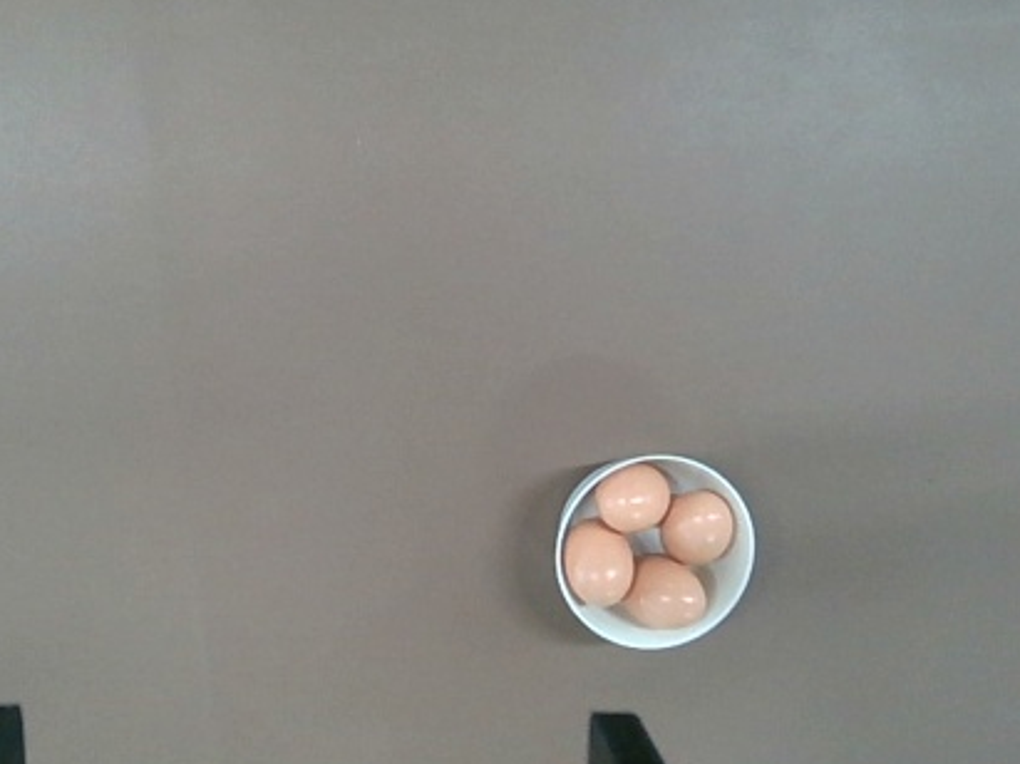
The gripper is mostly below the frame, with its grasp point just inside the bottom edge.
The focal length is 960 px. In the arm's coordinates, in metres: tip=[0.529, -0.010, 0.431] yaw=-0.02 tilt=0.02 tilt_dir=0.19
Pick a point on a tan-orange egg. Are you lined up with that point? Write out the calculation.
Tan-orange egg: at (701, 527)
Where the gripper would land: (341, 402)
Gap right in the image ≈ 0.209 m
Gap up in the image ≈ -0.070 m
Image right, in the arm's axes = (cos(yaw), sin(yaw)) = (cos(-0.02), sin(-0.02)) = (1.000, -0.020)
Image up, in the arm's axes = (-sin(yaw), cos(yaw)) = (0.020, 1.000)
Move = gap right × image right + gap up × image up = 0.209 × (1.000, -0.020) + (-0.070) × (0.020, 1.000) = (0.208, -0.074) m
Goal = tip + move = (0.529, -0.010) + (0.208, -0.074) = (0.737, -0.084) m
Distance to move = √(0.208² + (-0.074)²) = 0.221 m
Lined up (within 0.02 m)? 0.221 ≥ 0.02, so no
